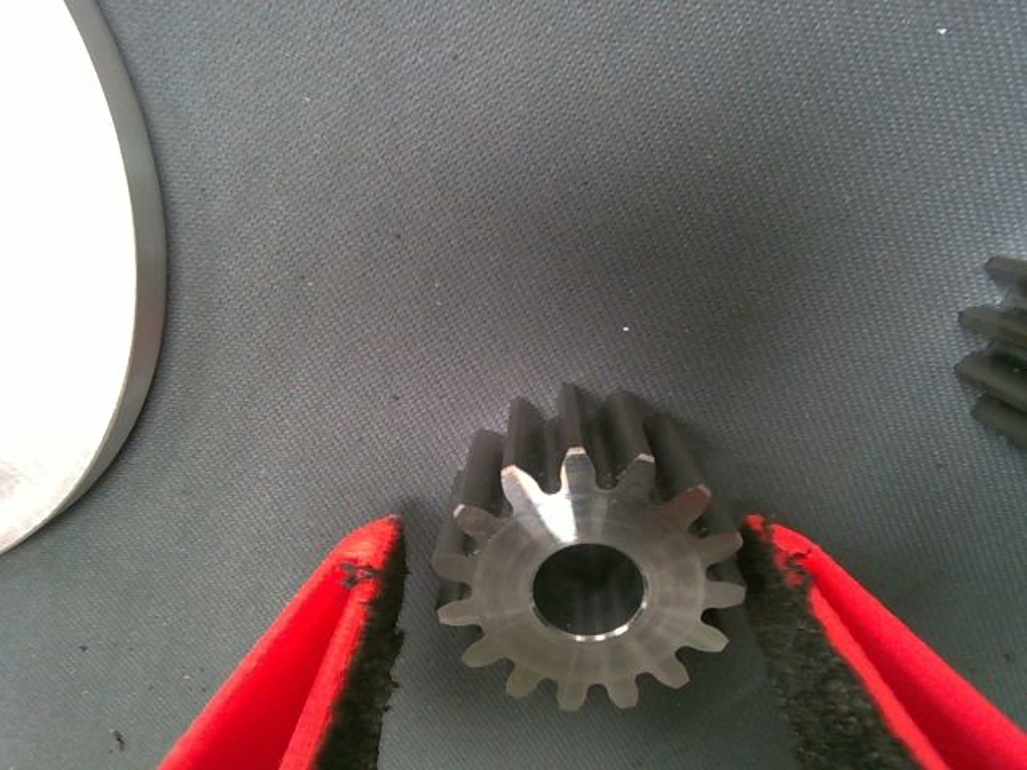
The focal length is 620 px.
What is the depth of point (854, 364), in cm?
9.5
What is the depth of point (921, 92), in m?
0.08
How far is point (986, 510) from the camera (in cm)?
10.2
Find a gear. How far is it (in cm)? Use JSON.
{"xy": [557, 578], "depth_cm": 9.2}
